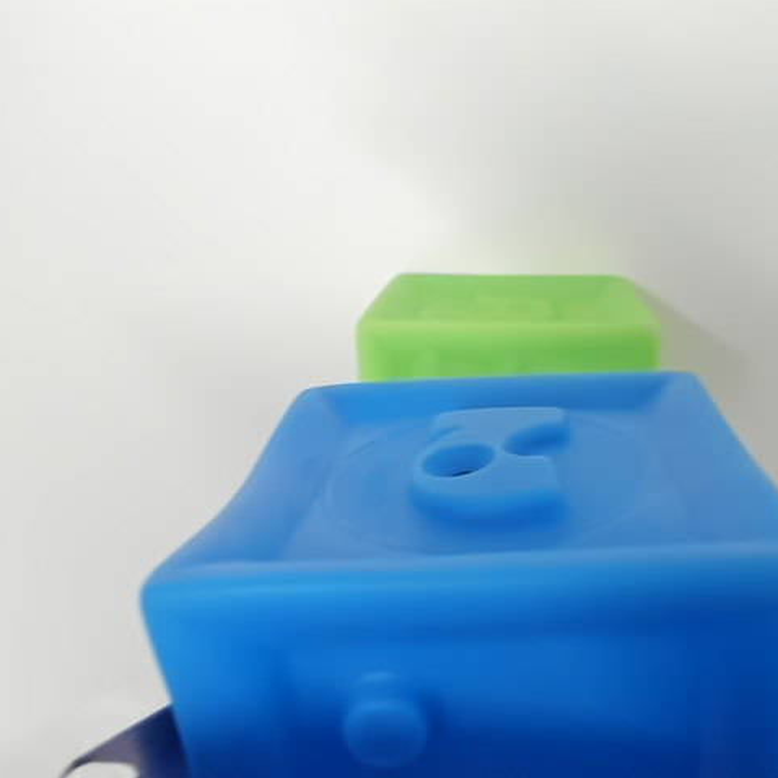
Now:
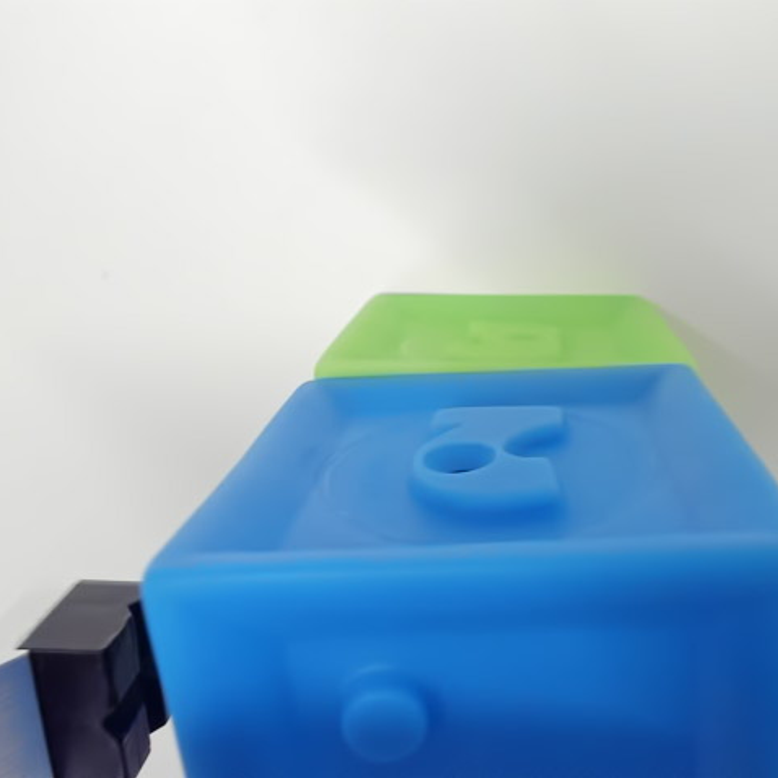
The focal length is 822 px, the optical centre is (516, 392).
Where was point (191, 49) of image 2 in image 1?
[244, 69]
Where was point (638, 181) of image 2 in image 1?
[618, 179]
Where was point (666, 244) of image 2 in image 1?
[642, 233]
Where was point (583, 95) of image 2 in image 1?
[572, 107]
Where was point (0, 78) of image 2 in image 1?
[83, 92]
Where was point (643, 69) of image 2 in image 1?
[622, 85]
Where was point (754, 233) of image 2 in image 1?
[716, 223]
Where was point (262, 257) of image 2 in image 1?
[301, 244]
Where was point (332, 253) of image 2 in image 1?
[360, 240]
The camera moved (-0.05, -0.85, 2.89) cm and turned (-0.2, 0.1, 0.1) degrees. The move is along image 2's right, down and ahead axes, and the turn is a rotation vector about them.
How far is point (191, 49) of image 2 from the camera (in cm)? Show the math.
In image 1: (244, 69)
Lens distortion: small
Corrected for the turn = (244, 69) rotated by (0.2, -0.1, -0.1) degrees = (241, 66)
Parallax in x = 241 - 191 = 50 px
Pixels from centre = 241 - 516 = -275 px
Depth = (focal length × move right - pixels from centre × move ahead) / parallax = (822 × (-0.05) - (-275) × 2.89) / 50 = (-41.1 - (-794.75)) / 50 = 753.65 / 50 = 15.1 cm
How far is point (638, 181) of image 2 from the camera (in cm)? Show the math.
In image 1: (618, 179)
Lens distortion: small
Corrected for the turn = (618, 179) rotated by (0.2, -0.1, -0.1) degrees = (616, 176)
Parallax in x = 616 - 638 = -22 px
Pixels from centre = 616 - 516 = 100 px
Depth = (focal length × move right - pixels from centre × move ahead) / parallax = (822 × (-0.05) - 100 × 2.89) / (-22) = (-41.1 - 289) / (-22) = -330.1 / (-22) = 15.0 cm
